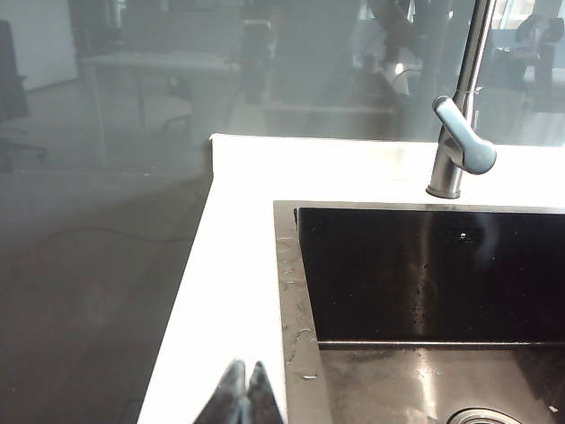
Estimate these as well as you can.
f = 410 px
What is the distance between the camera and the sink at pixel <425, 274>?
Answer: 0.526 meters.
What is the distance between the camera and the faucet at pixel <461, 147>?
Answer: 0.496 meters.
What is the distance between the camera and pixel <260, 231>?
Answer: 0.431 meters.
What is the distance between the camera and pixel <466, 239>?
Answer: 0.510 meters.
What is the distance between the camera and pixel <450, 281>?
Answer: 0.531 meters.
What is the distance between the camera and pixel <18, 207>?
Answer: 0.626 meters.
